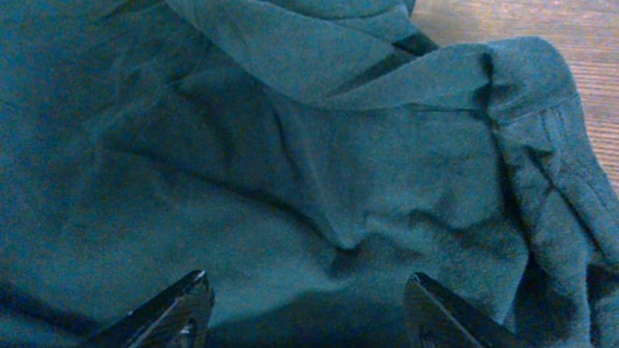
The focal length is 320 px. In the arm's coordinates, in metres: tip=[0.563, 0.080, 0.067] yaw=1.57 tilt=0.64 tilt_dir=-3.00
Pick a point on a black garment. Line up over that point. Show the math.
Black garment: pixel (288, 150)
Where the gripper would land: (320, 269)
Error right in the picture ≈ -0.017 m
Error up in the picture ≈ 0.062 m
Picture right, in the arm's axes = (cos(yaw), sin(yaw)) = (cos(1.57), sin(1.57)) = (0.001, 1.000)
Picture up, in the arm's axes = (-sin(yaw), cos(yaw)) = (-1.000, 0.001)
Move = error right × picture right + error up × picture up = -0.017 × (0.001, 1.000) + 0.062 × (-1.000, 0.001) = (-0.062, -0.017) m
New position = tip + move = (0.563, 0.080) + (-0.062, -0.017) = (0.501, 0.063) m
Distance to move = √((-0.062)² + (-0.017)²) = 0.064 m
Lined up before moving (within 0.02 m)? 0.064 ≥ 0.02, so no
